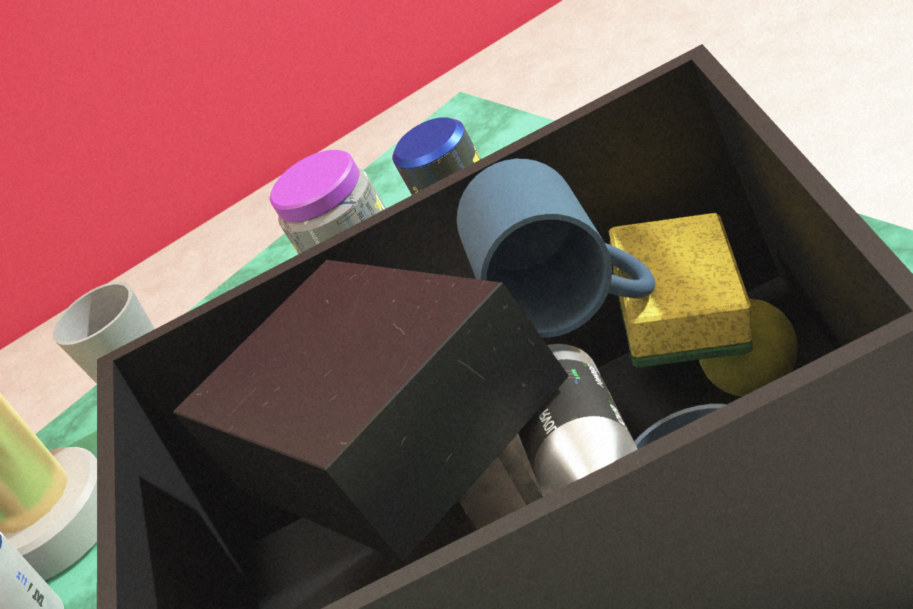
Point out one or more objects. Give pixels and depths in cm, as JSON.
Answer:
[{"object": "mug", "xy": [544, 251], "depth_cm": 86.1}, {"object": "sponge", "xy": [684, 292], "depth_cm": 81.7}]

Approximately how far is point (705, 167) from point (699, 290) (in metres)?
0.111

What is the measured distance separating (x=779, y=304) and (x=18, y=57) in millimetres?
2512

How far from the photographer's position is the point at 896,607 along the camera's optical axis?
2.300 feet

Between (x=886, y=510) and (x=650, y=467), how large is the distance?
12.0 cm

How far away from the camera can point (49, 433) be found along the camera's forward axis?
47.07 inches

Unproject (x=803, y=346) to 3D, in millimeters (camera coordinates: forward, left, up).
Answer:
(891, -205, -25)

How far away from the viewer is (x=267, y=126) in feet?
11.088

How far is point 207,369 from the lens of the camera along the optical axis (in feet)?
2.953

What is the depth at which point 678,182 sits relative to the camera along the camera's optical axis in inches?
35.38

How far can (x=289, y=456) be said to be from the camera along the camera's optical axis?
70.3cm

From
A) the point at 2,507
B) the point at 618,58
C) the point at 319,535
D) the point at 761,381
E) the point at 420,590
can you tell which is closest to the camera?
the point at 420,590

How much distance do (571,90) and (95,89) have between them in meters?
1.011

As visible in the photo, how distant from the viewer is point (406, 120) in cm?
338.2

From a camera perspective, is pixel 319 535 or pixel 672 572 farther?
pixel 319 535

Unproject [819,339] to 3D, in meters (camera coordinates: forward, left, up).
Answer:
(0.889, -0.215, -0.020)

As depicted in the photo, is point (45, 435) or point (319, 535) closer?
point (319, 535)

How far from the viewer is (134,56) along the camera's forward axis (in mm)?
3207
